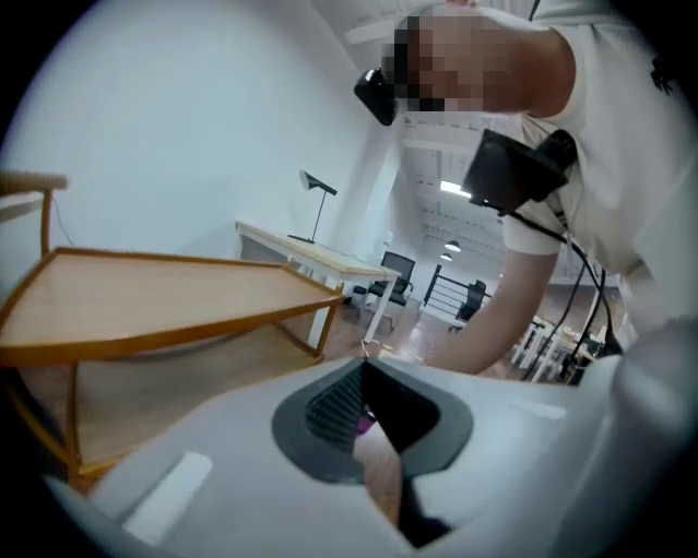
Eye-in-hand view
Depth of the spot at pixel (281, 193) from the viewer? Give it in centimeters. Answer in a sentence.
The spot at pixel (281, 193) lies at roughly 114 cm from the camera.
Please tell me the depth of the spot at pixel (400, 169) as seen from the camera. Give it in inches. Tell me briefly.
The depth of the spot at pixel (400, 169) is 107 in.
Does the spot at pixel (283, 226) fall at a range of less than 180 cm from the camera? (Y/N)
Y.
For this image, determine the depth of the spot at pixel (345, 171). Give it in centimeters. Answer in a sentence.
Along the camera's viewing axis, the spot at pixel (345, 171) is 161 cm out.
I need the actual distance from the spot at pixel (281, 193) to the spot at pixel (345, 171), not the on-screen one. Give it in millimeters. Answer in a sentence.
A straight line from the spot at pixel (281, 193) to the spot at pixel (345, 171) would be 848 mm long.
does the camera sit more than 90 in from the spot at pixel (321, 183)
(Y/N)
N.
